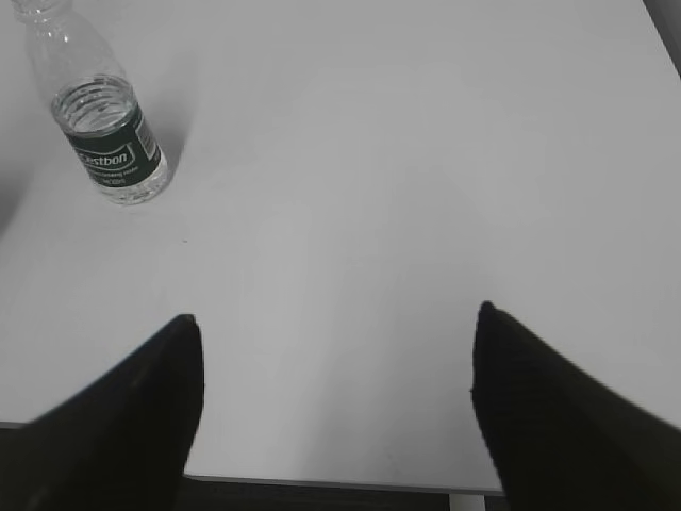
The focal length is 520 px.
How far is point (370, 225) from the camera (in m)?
0.41
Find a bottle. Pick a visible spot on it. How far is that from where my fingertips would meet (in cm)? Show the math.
Where the fingertips would meet: at (337, 345), depth ≈ 12.1 cm
Bottle: at (108, 132), depth ≈ 36.0 cm
Ahead = object depth - fingertip depth = 36.0 - 12.1 = 23.9 cm
Right of the fingertips ≈ -16.0 cm
Down from the fingertips ≈ -9.6 cm
Distance = sqrt(ahead^2 + right^2 + down^2) = sqrt(23.9^2 + (-16.0)^2 + (-9.6)^2) = 30.3 cm
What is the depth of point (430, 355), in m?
0.35
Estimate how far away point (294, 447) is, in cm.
31.6
